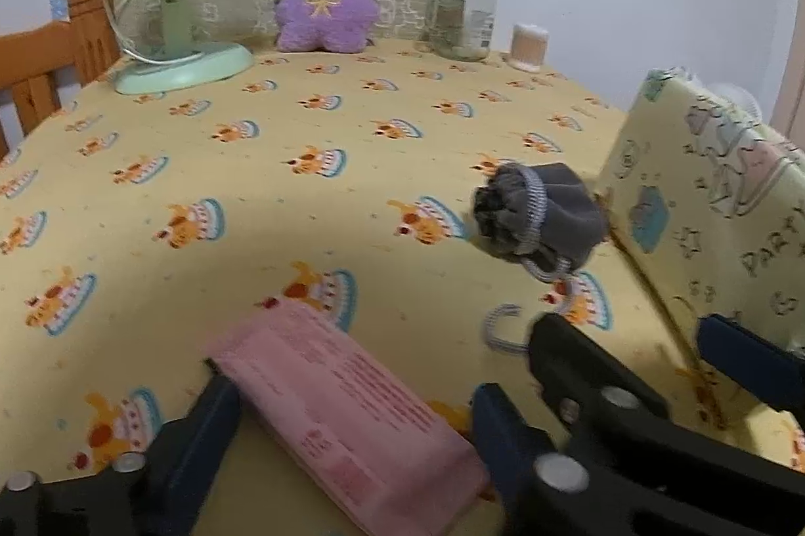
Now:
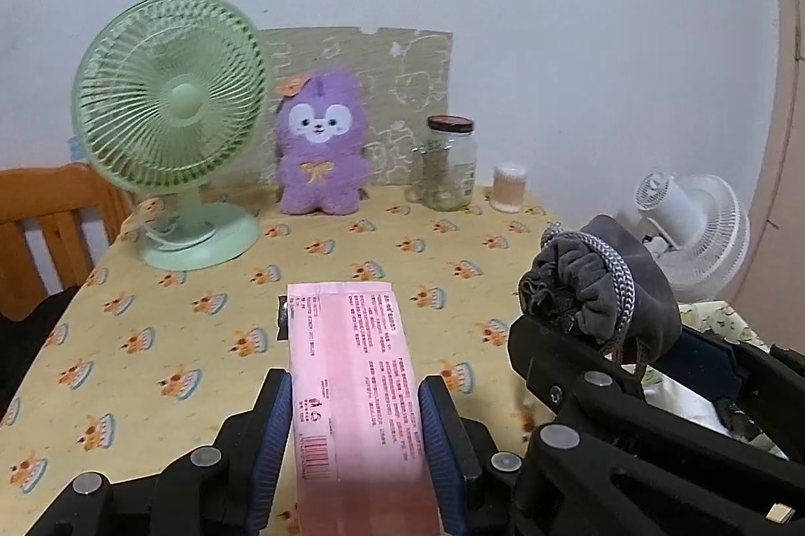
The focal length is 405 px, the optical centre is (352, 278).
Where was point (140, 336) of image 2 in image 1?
[101, 141]
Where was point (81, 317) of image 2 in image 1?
[38, 141]
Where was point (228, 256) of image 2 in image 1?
[216, 77]
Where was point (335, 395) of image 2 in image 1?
moved
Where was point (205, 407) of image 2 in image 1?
[169, 187]
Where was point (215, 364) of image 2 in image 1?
[188, 150]
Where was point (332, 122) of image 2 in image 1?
out of view
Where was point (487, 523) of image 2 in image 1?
on the gripper
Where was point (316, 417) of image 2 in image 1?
moved
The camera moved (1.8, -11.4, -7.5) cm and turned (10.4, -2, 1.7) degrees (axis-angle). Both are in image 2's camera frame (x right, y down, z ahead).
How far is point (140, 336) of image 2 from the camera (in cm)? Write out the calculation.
Same point in image 1: (101, 141)
Lens distortion: too large to triangulate
Depth ≈ 36.8 cm
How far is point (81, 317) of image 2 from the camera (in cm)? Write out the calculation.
Same point in image 1: (38, 141)
Lens distortion: too large to triangulate
Depth ≈ 38.7 cm
